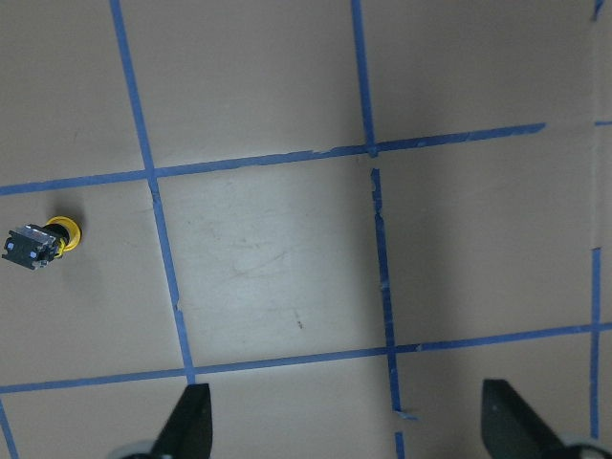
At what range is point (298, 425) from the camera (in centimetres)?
54.9

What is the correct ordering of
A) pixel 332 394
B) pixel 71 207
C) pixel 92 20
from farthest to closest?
pixel 332 394, pixel 71 207, pixel 92 20

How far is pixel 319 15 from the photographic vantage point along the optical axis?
448mm

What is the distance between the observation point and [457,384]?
53.8 centimetres

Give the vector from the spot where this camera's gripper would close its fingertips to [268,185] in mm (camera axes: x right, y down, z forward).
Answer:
(-57, -108, 324)

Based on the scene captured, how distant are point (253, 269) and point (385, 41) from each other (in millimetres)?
281

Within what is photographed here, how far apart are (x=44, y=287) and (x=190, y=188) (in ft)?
0.685

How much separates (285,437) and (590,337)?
38.8 cm

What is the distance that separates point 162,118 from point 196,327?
0.786ft

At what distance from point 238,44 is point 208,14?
0.040m

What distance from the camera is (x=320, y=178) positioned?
0.483 meters

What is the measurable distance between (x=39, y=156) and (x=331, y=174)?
315 millimetres

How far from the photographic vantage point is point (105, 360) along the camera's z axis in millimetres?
530

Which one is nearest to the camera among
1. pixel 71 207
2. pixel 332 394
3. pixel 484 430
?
pixel 484 430

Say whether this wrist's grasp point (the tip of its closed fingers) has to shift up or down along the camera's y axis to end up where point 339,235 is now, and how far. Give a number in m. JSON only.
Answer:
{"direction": "up", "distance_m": 0.053}

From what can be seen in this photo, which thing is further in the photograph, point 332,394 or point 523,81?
point 332,394

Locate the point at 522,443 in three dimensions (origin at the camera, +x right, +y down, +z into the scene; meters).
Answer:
(0.056, 0.056, 0.116)

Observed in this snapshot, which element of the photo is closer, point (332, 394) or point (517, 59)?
point (517, 59)

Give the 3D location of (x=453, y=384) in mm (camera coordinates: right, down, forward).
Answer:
(176, 186, 538)

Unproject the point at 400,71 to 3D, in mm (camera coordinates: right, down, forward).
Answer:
(95, -166, 459)

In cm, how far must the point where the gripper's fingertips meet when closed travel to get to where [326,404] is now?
41.3

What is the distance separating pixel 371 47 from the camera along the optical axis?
17.88 inches

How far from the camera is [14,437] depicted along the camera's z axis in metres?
0.553

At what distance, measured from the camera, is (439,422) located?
1.801 ft

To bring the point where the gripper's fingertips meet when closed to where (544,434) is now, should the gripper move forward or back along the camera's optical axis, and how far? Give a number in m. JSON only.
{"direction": "back", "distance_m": 0.049}

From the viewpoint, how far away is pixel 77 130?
47.1cm

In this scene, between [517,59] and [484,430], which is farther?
[517,59]
